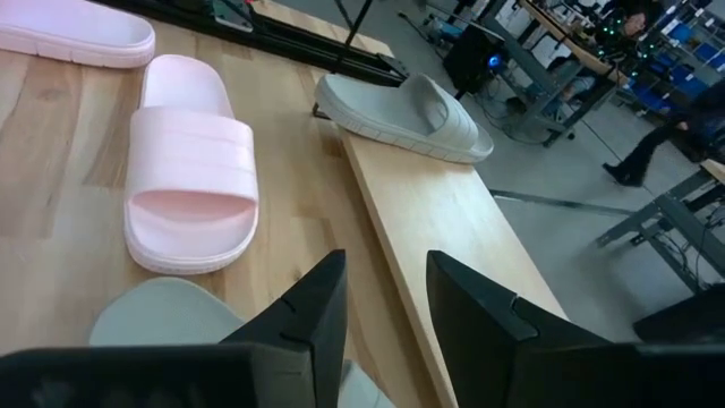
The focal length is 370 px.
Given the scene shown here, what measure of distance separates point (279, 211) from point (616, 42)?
11.459 ft

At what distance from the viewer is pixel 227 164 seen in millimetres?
285

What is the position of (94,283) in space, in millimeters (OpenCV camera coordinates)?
(-171, 53, 236)

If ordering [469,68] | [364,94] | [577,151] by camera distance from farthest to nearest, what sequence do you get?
[577,151], [469,68], [364,94]

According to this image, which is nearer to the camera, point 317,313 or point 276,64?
point 317,313

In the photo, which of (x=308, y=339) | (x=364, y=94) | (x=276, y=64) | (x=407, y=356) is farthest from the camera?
(x=276, y=64)

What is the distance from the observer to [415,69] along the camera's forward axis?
3116mm

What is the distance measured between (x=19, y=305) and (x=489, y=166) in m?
2.610

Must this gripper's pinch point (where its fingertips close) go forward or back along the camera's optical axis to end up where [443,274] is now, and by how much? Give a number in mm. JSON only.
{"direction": "back", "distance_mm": 22}

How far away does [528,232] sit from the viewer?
7.184 feet

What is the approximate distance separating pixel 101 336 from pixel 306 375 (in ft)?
0.638

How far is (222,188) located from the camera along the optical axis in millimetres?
276

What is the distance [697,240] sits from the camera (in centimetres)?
210.4

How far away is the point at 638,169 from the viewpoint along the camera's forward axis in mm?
3579

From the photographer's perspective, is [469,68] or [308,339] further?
[469,68]

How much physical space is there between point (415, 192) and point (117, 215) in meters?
0.271

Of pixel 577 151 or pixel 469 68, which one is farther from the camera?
pixel 577 151

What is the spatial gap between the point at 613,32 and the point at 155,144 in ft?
11.822

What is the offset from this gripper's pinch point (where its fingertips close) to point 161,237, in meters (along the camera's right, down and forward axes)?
(-0.147, 0.006, 0.142)

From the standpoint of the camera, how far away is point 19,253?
0.228m

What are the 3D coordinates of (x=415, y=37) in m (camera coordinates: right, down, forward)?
(0.564, -1.679, 3.767)

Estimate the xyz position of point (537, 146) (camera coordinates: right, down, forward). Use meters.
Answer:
(1.570, -0.488, 3.250)

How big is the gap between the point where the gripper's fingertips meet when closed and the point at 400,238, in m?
0.231

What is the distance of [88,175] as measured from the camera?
0.282 metres

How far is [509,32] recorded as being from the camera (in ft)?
11.372

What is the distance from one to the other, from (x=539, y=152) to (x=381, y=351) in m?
3.302

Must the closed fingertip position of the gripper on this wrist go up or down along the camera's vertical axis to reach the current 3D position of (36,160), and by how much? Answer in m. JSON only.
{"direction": "up", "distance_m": 0.049}
